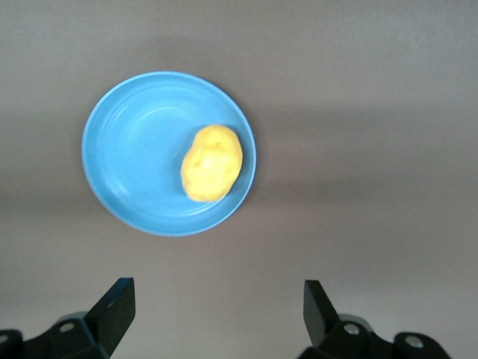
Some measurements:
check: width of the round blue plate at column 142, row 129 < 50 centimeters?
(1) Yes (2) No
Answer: 1
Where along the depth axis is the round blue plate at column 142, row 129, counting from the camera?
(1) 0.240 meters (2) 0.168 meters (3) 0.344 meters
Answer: 3
